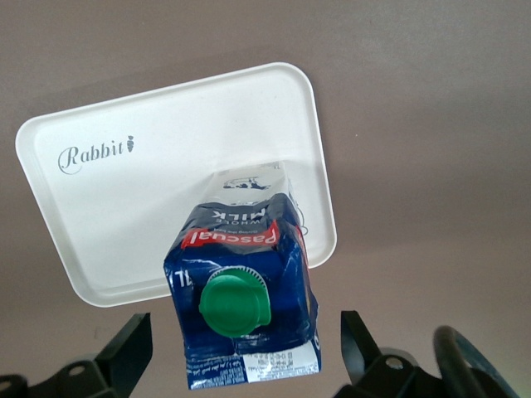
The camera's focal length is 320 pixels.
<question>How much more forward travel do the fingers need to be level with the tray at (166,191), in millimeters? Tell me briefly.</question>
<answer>183 millimeters.</answer>
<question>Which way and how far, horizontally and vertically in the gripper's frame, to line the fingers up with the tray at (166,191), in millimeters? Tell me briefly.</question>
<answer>Go 94 millimeters to the left and 49 millimeters up.</answer>
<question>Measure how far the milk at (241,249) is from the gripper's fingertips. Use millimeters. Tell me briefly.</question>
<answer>Close to 36 millimeters.</answer>
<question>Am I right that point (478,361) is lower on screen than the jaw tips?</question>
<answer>Yes.</answer>
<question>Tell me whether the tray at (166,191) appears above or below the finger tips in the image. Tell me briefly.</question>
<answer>In the image, the tray at (166,191) is above the finger tips.</answer>
